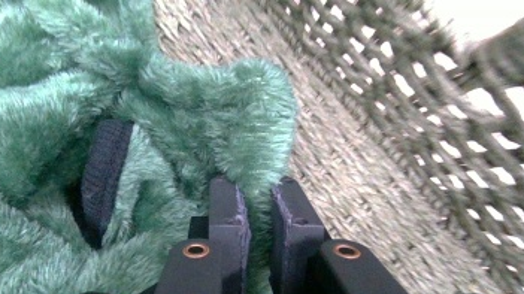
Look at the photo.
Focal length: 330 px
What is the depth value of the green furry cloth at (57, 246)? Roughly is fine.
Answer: About 10 centimeters from the camera.
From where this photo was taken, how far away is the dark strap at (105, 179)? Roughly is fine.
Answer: Close to 11 centimeters.
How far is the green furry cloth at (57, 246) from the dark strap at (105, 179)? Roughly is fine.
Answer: About 3 centimeters, straight-line.
